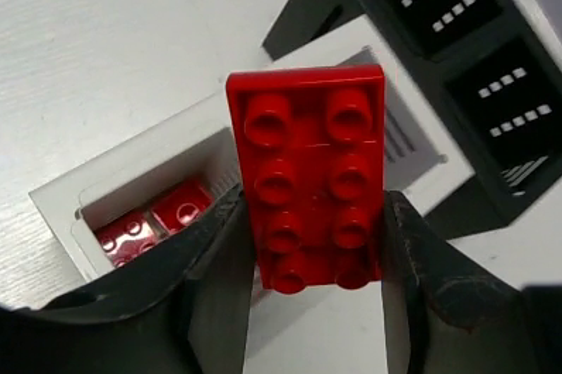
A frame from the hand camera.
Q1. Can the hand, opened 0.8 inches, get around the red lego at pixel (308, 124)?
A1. Nope

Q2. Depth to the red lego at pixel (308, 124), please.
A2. Approximately 0.124 metres

